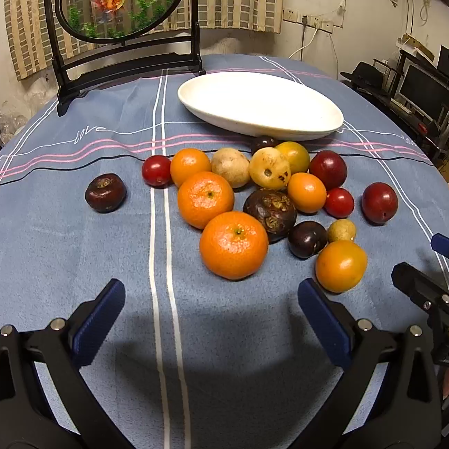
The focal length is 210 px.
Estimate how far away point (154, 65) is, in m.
0.40
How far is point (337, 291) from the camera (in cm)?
12.2
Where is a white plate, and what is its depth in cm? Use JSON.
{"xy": [249, 103], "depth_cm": 30.2}
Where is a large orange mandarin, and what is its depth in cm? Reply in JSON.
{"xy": [190, 161], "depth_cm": 17.7}
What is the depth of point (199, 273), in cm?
14.7
